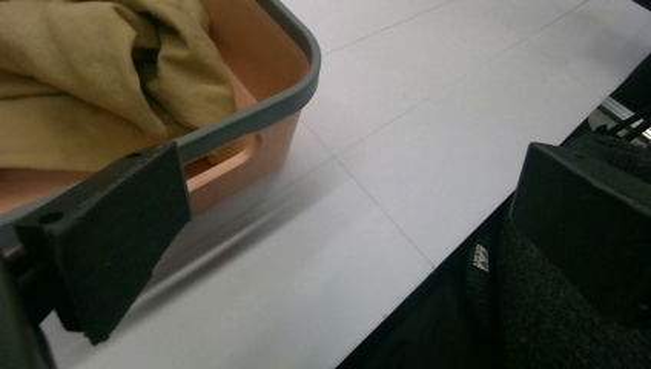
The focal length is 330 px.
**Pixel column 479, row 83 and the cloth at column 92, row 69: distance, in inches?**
About 12.6 in

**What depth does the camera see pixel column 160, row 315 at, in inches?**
About 7.2 in

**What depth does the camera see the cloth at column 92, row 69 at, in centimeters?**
About 15.2 cm

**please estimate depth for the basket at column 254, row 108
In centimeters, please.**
About 15.1 cm

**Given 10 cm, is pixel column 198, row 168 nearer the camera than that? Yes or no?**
No

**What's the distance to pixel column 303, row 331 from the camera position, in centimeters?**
About 19.3 cm

